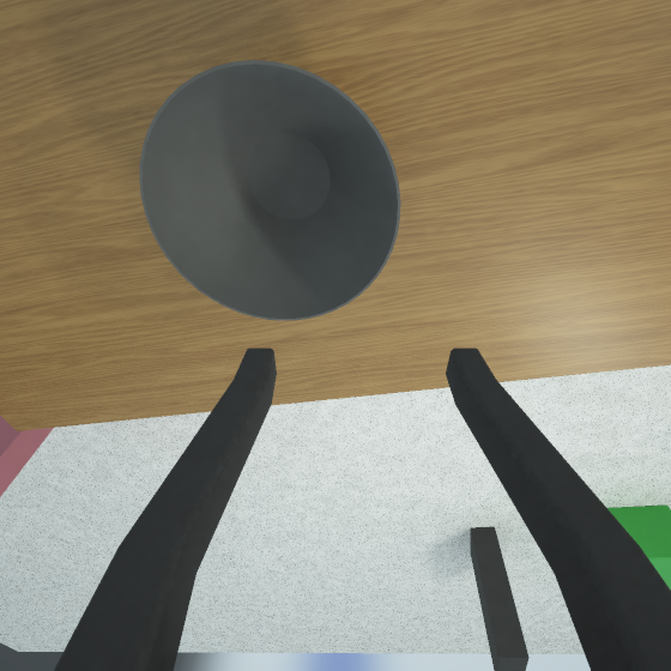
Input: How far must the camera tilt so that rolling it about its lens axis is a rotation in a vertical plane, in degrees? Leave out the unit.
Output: 52
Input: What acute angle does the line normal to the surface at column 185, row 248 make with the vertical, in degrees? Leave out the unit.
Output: 68
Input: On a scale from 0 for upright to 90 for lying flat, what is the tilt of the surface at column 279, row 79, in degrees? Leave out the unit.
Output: 26
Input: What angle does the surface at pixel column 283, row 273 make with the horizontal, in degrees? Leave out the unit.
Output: 57
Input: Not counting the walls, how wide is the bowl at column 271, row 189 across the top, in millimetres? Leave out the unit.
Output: 175
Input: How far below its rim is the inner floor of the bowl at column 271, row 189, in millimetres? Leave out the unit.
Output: 85
